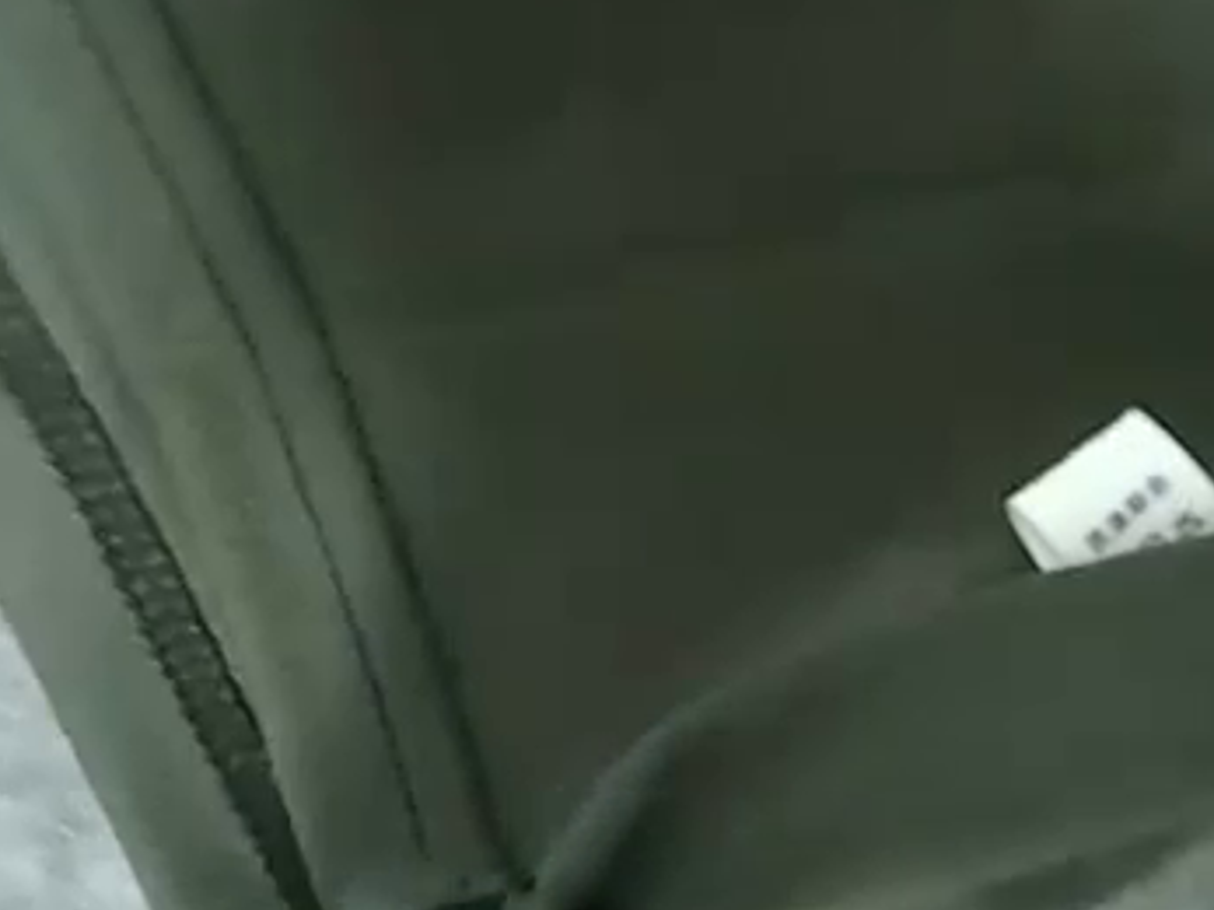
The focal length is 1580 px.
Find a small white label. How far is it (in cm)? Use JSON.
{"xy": [1117, 491], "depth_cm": 16.0}
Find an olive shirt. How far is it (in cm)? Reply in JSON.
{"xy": [830, 365], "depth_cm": 15.9}
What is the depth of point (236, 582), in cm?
16.6
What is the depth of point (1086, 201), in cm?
15.6
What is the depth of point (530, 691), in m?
0.168
